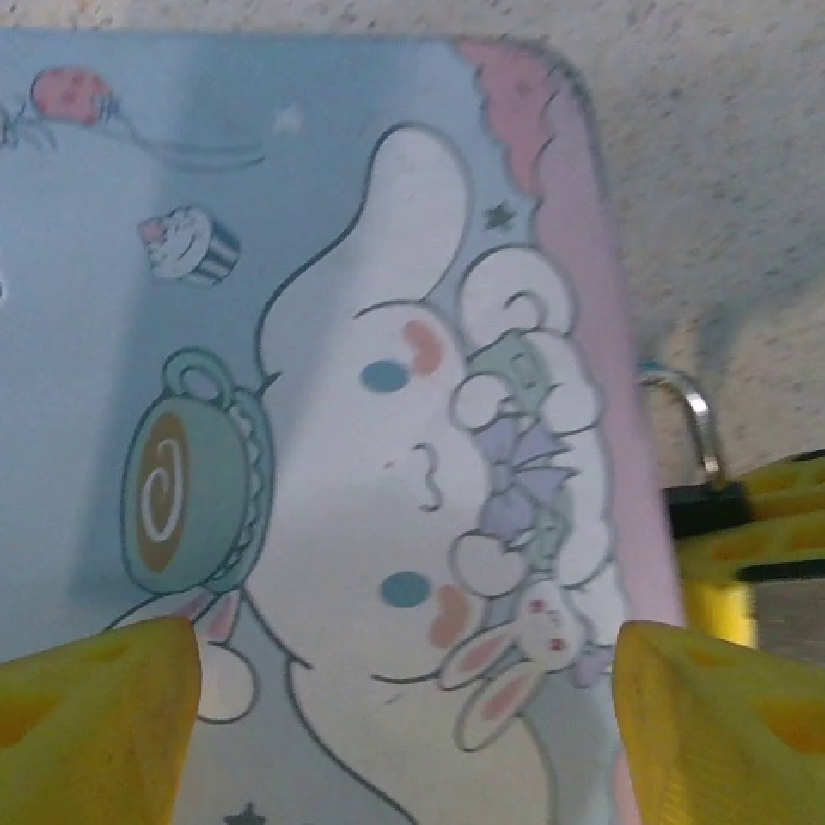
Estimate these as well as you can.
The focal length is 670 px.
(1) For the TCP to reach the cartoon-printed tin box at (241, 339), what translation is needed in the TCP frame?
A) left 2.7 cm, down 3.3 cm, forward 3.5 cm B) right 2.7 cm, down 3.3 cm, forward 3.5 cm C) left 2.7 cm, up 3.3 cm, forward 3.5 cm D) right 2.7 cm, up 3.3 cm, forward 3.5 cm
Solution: C) left 2.7 cm, up 3.3 cm, forward 3.5 cm
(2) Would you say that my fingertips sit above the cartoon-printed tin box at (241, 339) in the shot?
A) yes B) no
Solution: B) no
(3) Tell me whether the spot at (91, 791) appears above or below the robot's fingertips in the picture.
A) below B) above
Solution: A) below
